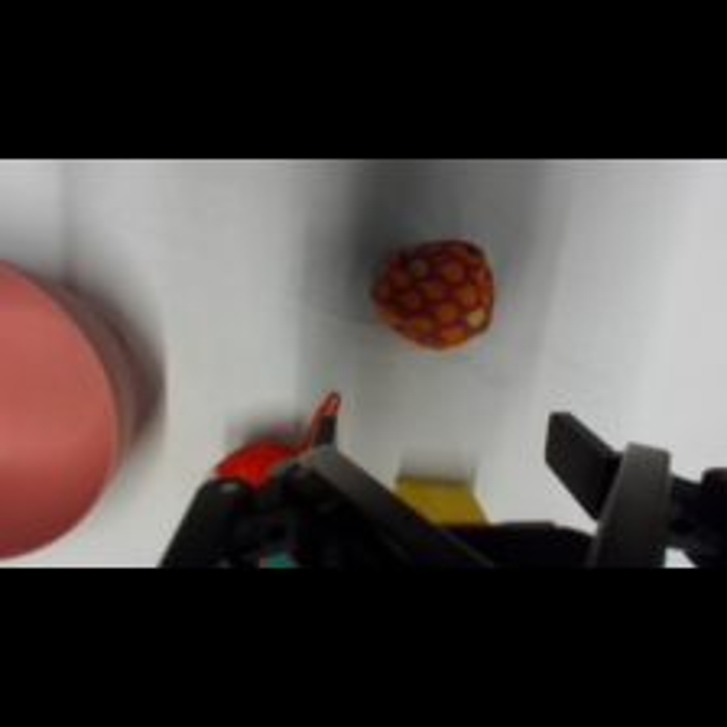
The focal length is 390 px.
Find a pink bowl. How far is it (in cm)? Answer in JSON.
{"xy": [66, 404], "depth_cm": 26.2}
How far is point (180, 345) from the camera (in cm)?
25.7
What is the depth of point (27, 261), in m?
0.242
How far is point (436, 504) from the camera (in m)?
0.261
